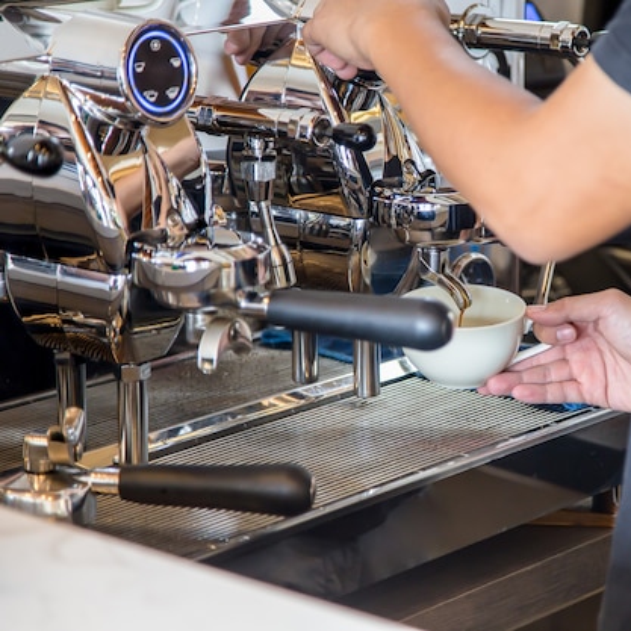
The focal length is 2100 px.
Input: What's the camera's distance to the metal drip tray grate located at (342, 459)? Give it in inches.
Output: 60.6 inches.
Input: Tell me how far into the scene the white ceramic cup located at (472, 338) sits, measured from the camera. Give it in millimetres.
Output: 1598 millimetres.
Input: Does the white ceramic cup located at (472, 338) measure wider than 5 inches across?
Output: No.
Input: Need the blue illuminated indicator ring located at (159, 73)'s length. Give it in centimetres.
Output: 6.2 centimetres.
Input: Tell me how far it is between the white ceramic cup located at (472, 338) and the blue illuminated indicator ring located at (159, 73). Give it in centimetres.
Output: 34.7 centimetres.
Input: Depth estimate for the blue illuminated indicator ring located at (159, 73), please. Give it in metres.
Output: 1.380 metres.
